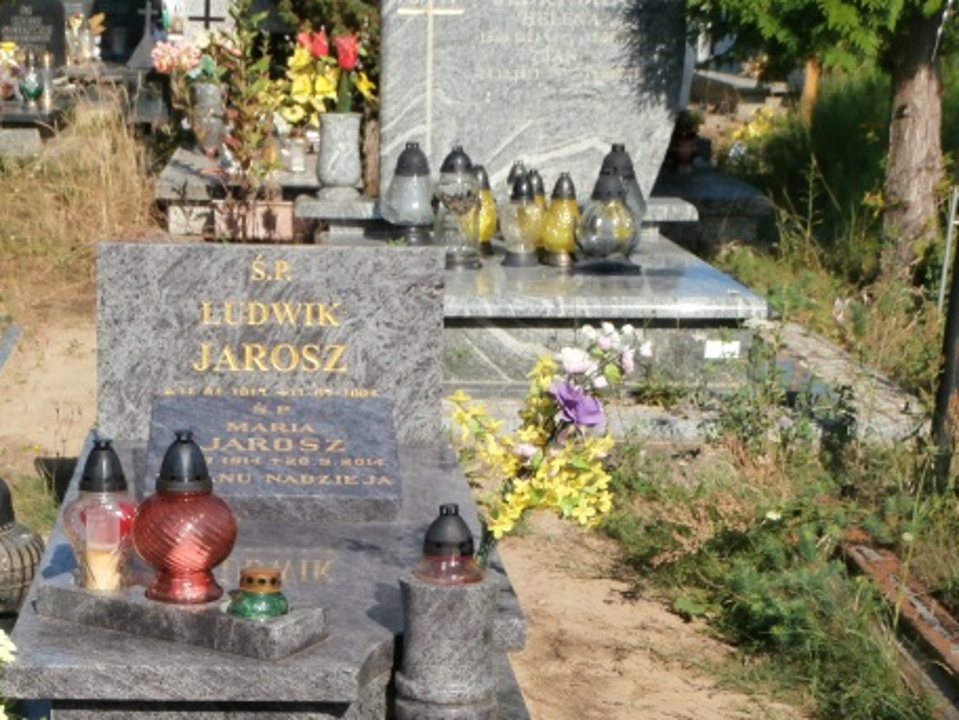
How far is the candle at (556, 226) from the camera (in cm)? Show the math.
Edge pixels: (565, 172), (555, 266)
Actual size ~ 32.7 cm
Size in the image = sqrt((565 - 555)**2 + (266 - 172)**2) = 95 px
Focal length ~ 2210 px
Distance from the camera = focal length * actual size / size in the image = 2210 * 32.7 / 95 = 760.7 cm
